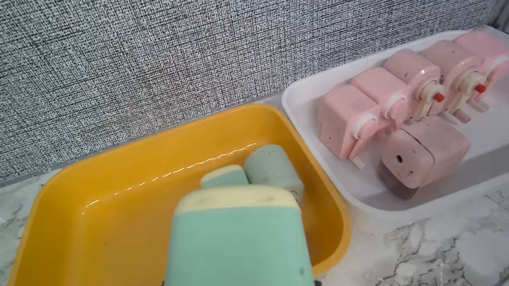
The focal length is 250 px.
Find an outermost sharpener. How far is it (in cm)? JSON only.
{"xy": [423, 151], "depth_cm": 26.7}
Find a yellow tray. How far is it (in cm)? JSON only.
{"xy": [93, 252], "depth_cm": 33.7}
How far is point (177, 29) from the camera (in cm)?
43.5
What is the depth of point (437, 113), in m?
0.38
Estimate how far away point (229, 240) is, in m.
0.08
